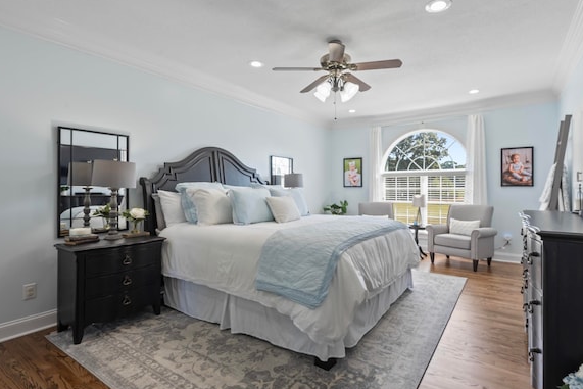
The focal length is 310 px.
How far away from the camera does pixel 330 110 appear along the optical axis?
19.0 feet

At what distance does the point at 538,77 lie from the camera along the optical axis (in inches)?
159

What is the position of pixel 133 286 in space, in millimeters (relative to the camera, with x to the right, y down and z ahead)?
(-1391, 811, 2721)

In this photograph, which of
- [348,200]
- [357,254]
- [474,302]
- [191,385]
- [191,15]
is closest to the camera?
[191,385]

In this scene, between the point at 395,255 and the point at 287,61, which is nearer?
the point at 395,255

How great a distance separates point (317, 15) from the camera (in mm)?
2625

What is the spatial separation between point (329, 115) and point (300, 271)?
472 cm

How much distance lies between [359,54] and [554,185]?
272 centimetres

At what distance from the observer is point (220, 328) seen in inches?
104

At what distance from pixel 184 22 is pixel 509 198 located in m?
5.29

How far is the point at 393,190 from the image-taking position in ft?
20.5

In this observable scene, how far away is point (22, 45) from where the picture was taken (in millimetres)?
2690

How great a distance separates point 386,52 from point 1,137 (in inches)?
142

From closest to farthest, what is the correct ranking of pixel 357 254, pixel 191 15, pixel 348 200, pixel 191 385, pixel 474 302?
pixel 191 385 < pixel 357 254 < pixel 191 15 < pixel 474 302 < pixel 348 200

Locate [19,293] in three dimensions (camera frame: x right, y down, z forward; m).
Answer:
(-2.28, 0.83, 2.62)

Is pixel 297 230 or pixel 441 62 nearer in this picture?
pixel 297 230

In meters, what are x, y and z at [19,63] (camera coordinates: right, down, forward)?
(-2.27, -1.09, 2.66)

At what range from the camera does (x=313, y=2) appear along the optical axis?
96.5 inches

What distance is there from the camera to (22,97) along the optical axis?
266cm

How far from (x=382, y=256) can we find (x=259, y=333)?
1.19 metres

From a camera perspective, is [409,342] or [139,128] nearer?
[409,342]

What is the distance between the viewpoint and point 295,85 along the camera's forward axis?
4371 mm

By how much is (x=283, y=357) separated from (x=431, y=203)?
15.4 ft
